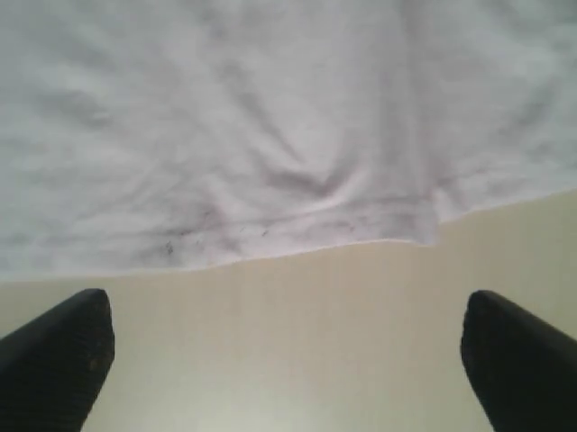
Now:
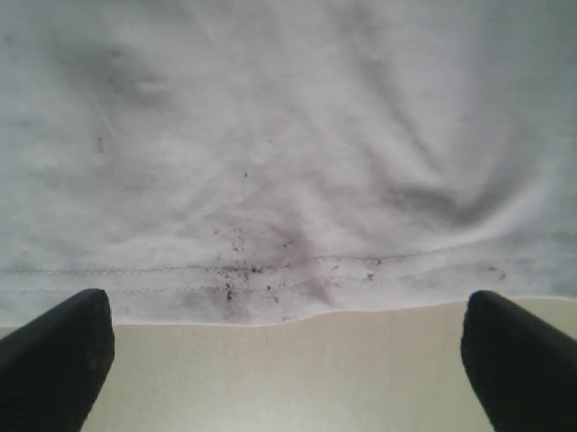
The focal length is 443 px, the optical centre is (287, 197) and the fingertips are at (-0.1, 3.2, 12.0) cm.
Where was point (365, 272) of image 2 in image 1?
[262, 230]
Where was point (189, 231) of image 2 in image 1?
[137, 209]
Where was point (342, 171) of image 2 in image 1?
[237, 164]
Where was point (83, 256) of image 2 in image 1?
[62, 229]
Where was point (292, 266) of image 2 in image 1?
[211, 229]
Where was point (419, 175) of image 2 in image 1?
[289, 165]
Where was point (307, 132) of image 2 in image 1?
[211, 141]
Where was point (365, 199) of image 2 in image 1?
[255, 182]
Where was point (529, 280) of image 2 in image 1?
[368, 230]
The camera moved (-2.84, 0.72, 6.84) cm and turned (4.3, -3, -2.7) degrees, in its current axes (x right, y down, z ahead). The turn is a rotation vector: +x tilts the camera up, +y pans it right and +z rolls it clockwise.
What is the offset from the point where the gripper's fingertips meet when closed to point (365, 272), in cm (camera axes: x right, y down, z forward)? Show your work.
In image 1: (262, 230)
Lens distortion: small
Corrected for the turn = (262, 230) rotated by (-4.3, 3, 2.7) degrees = (283, 263)
Parallax in x = 283 - 365 = -82 px
Pixels from centre = 283 - 287 = -4 px
Depth = (focal length * move right - pixels from centre * move ahead) / parallax = (443 * (-2.84) - (-4) * 6.84) / (-82) = (-1258.12 - (-27.36)) / (-82) = -1230.76 / (-82) = 15.0 cm
Right of the camera = (x - centre x) * depth / focal length = (365 - 287) * 15.0 / 443 = 2.6 cm
Down from the camera = (y - centre y) * depth / focal length = (272 - 197) * 15.0 / 443 = 2.5 cm
From the fingertips = (right, down, depth) - fingertips = (2.6, 2.5, 15.0) - (-0.1, 3.2, 12.0) = (2.7, -0.7, 3.0) cm
Between the fingers? no
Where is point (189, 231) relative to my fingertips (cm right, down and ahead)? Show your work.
In image 1: (137, 209)
Lens distortion: small
Corrected for the turn = (137, 209) rotated by (-4.3, 3, 2.7) degrees = (161, 235)
Parallax in x = 161 - 189 = -28 px
Pixels from centre = 161 - 287 = -126 px
Depth = (focal length * move right - pixels from centre * move ahead) / parallax = (443 * (-2.84) - (-126) * 6.84) / (-28) = (-1258.12 - (-861.84)) / (-28) = -396.28 / (-28) = 14.2 cm
Right of the camera = (x - centre x) * depth / focal length = (189 - 287) * 14.2 / 443 = -3.1 cm
Down from the camera = (y - centre y) * depth / focal length = (231 - 197) * 14.2 / 443 = 1.1 cm
From the fingertips = (right, down, depth) - fingertips = (-3.1, 1.1, 14.2) - (-0.1, 3.2, 12.0) = (-3.0, -2.1, 2.2) cm
Between the fingers? no
